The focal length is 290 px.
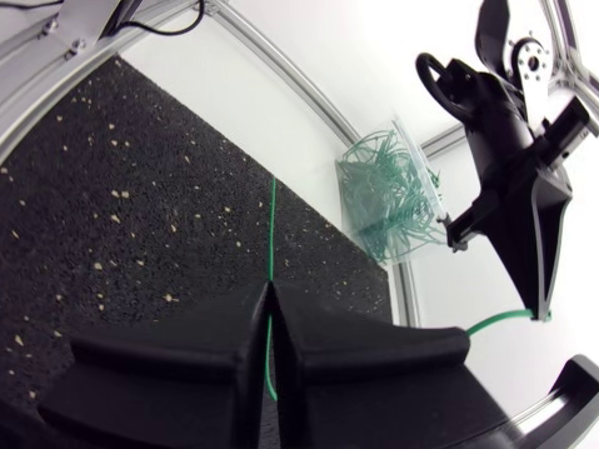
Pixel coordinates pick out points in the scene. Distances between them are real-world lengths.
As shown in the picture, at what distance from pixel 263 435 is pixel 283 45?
693mm

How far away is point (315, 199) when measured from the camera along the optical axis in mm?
463

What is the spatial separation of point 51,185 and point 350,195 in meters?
0.472

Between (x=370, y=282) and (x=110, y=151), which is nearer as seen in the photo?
(x=110, y=151)

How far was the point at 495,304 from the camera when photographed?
1.587ft

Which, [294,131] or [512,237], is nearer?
[512,237]

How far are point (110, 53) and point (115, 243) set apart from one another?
0.198m

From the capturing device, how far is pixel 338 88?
648 mm

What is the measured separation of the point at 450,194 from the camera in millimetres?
687

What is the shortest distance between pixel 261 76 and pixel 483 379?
75.5 centimetres

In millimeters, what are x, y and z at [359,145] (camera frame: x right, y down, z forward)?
(129, -165, 579)

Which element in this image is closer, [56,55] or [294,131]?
[56,55]

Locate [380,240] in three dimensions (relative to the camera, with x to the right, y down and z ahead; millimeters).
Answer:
(145, 30, 494)

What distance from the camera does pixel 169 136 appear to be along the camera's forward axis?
0.243 metres

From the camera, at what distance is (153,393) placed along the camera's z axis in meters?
0.034

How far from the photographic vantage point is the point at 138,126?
216mm

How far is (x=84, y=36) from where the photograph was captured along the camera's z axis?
0.493 feet

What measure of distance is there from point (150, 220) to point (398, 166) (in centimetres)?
40.3

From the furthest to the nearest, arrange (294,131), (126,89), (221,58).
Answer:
1. (294,131)
2. (221,58)
3. (126,89)

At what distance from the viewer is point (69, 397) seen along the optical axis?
27mm

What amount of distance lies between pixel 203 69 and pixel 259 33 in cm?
25.1

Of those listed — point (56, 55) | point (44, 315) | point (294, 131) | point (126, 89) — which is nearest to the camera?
point (44, 315)

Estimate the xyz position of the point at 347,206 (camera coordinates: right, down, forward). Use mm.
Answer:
(88, -32, 520)
